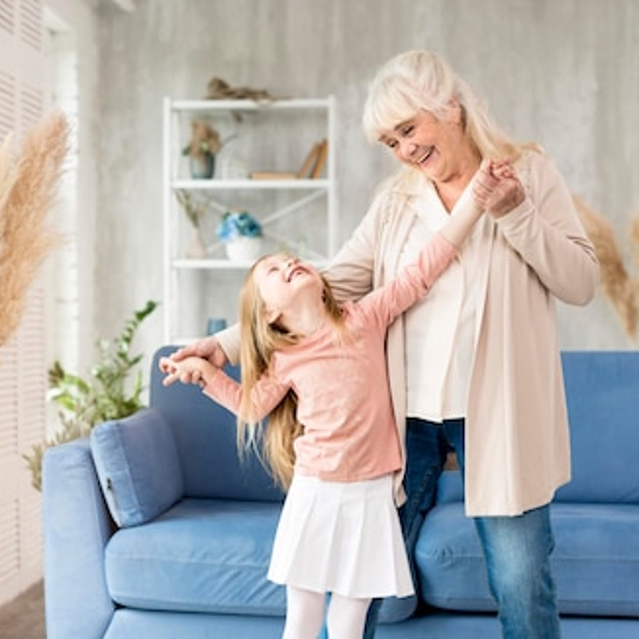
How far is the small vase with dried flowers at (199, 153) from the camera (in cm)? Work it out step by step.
Edge pixels: (208, 122), (193, 178)
Actual size ≈ 25.0 cm
Size in pixels = √((208 - 193)² + (178 - 122)²) = 58 px
Focal length ≈ 1500 px
Depth = focal length × actual size / size in pixels = 1500 × 25.0 / 58 = 646.6 cm
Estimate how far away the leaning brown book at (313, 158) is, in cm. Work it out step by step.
Edge pixels: (326, 140), (305, 179)
Actual size ≈ 19.3 cm
Size in pixels = √((326 - 305)² + (179 - 140)²) = 44 px
Depth = focal length × actual size / size in pixels = 1500 × 19.3 / 44 = 658.0 cm
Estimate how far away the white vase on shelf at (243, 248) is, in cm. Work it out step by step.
Edge pixels: (225, 250), (263, 250)
Actual size ≈ 16.4 cm
Size in pixels = 263 - 225 = 38 px
Depth = focal length × actual size / size in pixels = 1500 × 16.4 / 38 = 647.4 cm
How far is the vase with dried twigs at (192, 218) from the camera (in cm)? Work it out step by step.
Edge pixels: (185, 190), (199, 259)
Actual size ≈ 30.7 cm
Size in pixels = √((199 - 185)² + (259 - 190)²) = 70 px
Depth = focal length × actual size / size in pixels = 1500 × 30.7 / 70 = 657.9 cm
